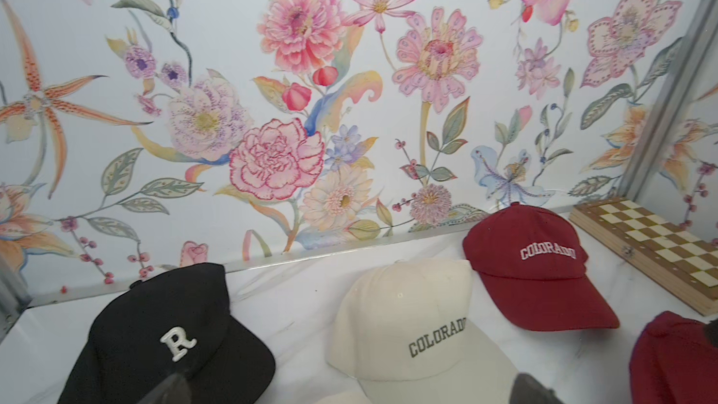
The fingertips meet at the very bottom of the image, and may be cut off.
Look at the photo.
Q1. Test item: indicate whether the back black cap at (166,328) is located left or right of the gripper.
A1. left

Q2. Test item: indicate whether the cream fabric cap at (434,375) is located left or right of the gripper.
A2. right

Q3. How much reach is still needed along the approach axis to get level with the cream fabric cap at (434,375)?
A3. approx. 190 mm

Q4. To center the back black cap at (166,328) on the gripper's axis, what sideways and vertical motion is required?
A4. left by 209 mm, then down by 192 mm

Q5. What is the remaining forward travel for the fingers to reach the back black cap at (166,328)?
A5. approx. 211 mm

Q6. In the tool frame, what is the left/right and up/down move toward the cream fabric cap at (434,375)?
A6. right by 95 mm, then down by 239 mm

